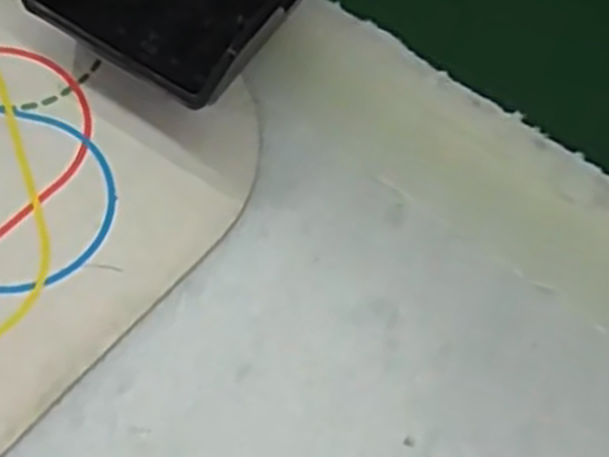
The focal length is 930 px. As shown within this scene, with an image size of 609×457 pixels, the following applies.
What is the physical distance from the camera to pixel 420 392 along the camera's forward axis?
43.9cm

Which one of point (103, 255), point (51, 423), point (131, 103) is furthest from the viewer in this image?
point (131, 103)

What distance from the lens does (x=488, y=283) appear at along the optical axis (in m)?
0.47

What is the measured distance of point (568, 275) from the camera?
0.47 metres

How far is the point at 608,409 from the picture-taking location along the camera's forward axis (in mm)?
451

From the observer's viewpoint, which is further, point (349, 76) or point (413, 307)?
point (349, 76)

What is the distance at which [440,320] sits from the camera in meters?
0.46

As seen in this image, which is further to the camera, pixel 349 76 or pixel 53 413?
pixel 349 76

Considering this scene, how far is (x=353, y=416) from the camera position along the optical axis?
42.9 centimetres

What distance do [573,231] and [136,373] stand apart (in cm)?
23.1

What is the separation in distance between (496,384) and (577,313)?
57 mm

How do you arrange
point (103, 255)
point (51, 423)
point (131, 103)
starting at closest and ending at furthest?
point (51, 423) < point (103, 255) < point (131, 103)

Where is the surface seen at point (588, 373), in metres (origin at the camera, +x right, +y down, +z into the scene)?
(0.132, 0.068, 0.455)

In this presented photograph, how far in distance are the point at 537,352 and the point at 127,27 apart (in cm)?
25.9

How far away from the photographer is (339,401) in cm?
43.2

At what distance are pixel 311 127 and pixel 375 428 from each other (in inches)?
6.38

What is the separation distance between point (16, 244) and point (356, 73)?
0.671 feet

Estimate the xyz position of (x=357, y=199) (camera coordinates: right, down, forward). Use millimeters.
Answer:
(26, -15, 482)

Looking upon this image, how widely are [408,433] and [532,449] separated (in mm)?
56

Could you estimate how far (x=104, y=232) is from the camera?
44.5 centimetres

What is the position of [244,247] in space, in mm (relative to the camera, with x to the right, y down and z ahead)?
(-30, 9, 458)

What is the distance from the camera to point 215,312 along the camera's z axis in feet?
1.44
